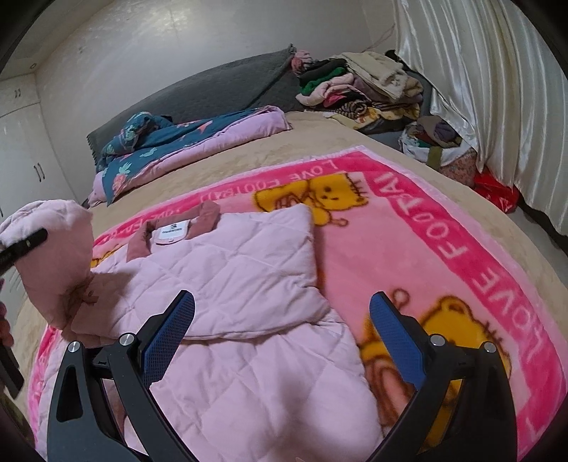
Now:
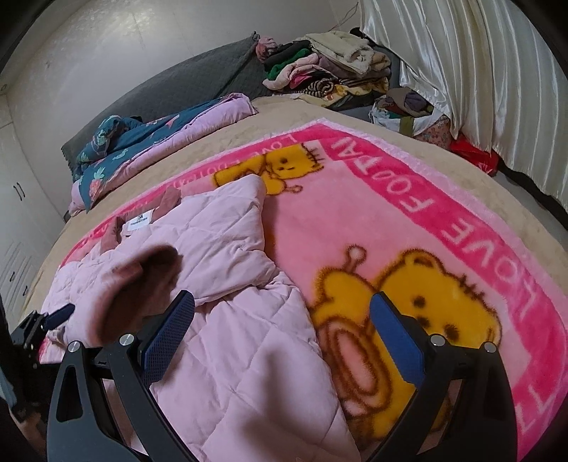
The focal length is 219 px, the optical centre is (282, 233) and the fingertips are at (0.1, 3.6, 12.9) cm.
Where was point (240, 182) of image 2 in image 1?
[292, 212]
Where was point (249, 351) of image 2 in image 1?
[308, 385]
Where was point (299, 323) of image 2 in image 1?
[352, 360]
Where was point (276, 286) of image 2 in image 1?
[329, 323]
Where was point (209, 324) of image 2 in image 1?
[263, 356]
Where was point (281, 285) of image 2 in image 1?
[334, 323]
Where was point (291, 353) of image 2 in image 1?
[348, 387]
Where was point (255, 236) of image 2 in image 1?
[310, 272]
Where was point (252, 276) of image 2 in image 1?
[309, 314]
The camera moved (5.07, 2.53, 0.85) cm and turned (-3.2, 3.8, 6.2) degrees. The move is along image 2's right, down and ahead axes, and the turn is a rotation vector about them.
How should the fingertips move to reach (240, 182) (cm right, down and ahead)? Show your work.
In image 1: (292, 212)
Lens distortion: small
Corrected for the turn = (292, 212) rotated by (3.2, -3.8, -6.2) degrees = (275, 199)
Parallax in x = 275 − 240 = 35 px
Pixels from centre = 275 − 282 = -7 px
Depth = (focal length × move right − pixels from centre × move ahead) ÷ parallax = (219 × 5.07 − (-7) × 0.85) ÷ 35 = (1110.33 − (-5.95)) ÷ 35 = 1116.28 ÷ 35 = 31.9 cm
Right of the camera ≈ -6.3 cm
Down from the camera ≈ -7.6 cm
Offset = (right, down, depth) − fingertips = (-6.3, -7.6, 31.9) − (0.1, 3.6, 12.9) = (-6.4, -11.2, 19.0) cm
Between the fingers? no
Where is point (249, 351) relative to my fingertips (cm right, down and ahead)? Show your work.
In image 1: (308, 385)
Lens distortion: too large to triangulate
Depth by eye ≈ 15.3 cm
Right of the camera ≈ -2.6 cm
Down from the camera ≈ 9.3 cm
Offset = (right, down, depth) − fingertips = (-2.6, 9.3, 15.3) − (0.1, 3.6, 12.9) = (-2.7, 5.7, 2.4) cm
Between the fingers? no
